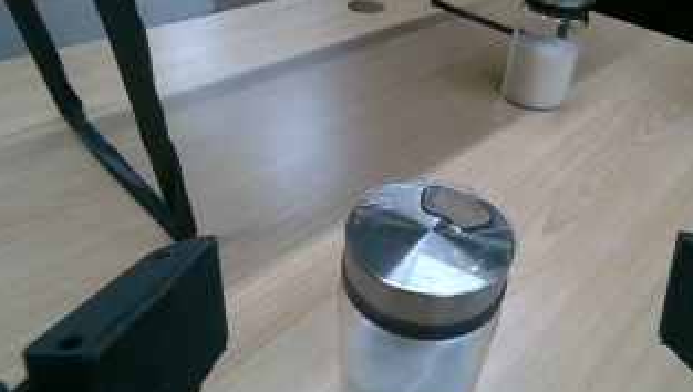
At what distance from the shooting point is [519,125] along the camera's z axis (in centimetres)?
39.6

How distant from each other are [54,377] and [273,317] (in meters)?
0.191

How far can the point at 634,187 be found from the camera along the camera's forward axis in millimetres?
332

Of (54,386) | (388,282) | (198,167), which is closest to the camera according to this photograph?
(54,386)

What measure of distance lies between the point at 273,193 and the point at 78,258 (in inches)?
4.56

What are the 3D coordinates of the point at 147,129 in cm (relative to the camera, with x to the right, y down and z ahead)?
(-9.1, -3.0, 23.2)

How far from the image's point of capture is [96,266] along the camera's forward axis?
0.897 ft

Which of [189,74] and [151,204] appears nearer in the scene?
[151,204]

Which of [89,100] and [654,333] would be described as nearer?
[654,333]

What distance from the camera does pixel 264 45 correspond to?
20.15 inches

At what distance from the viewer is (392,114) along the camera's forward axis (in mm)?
408

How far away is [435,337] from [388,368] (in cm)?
2.4

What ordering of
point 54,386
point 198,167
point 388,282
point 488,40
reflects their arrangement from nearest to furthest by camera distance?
1. point 54,386
2. point 388,282
3. point 198,167
4. point 488,40

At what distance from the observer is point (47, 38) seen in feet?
1.207

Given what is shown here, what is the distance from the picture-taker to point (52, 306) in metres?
0.253

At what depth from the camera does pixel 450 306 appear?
0.132 metres

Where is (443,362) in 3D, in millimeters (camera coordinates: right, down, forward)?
(31, 53, 147)

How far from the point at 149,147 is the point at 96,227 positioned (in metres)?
0.091

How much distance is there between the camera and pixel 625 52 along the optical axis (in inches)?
20.67

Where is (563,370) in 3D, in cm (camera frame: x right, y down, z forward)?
(10.5, 8.4, 21.9)

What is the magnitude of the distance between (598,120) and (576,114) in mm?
20

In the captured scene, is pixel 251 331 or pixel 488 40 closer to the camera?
pixel 251 331

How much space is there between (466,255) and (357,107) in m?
0.292
